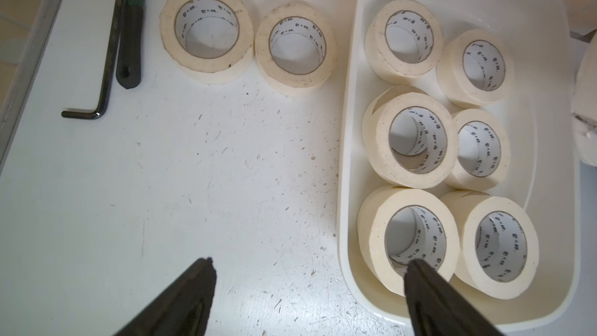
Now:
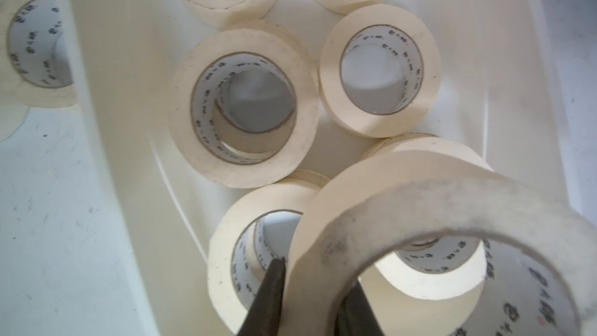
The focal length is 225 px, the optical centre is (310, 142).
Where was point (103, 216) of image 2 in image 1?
[264, 165]
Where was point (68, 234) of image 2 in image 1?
[235, 168]
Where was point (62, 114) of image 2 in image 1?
[263, 85]
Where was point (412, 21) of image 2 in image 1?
[500, 128]
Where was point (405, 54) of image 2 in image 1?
[487, 144]
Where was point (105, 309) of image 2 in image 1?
[240, 234]
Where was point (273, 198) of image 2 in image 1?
[420, 197]
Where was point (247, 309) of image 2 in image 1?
[388, 260]
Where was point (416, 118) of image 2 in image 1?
[490, 185]
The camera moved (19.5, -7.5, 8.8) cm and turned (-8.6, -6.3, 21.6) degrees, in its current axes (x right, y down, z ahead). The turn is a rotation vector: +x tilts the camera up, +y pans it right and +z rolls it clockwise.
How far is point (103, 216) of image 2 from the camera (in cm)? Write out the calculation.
In image 1: (264, 165)
Lens distortion: small
Corrected for the turn = (264, 165) rotated by (8.6, 6.3, -21.6) degrees = (294, 142)
Shift in x = 294 - 103 = 191 px
Pixels from centre = 294 - 310 = -16 px
Depth = (focal length * move right - pixels from centre * move ahead) / shift = (225 * 19.5 - (-16) * 8.8) / 191 = (4387.5 - (-140.8)) / 191 = 4528.3 / 191 = 23.7 cm
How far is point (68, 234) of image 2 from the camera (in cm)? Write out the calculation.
In image 1: (235, 168)
Lens distortion: small
Corrected for the turn = (235, 168) rotated by (8.6, 6.3, -21.6) degrees = (270, 155)
Shift in x = 270 - 68 = 202 px
Pixels from centre = 270 - 310 = -40 px
Depth = (focal length * move right - pixels from centre * move ahead) / shift = (225 * 19.5 - (-40) * 8.8) / 202 = (4387.5 - (-352)) / 202 = 4739.5 / 202 = 23.5 cm
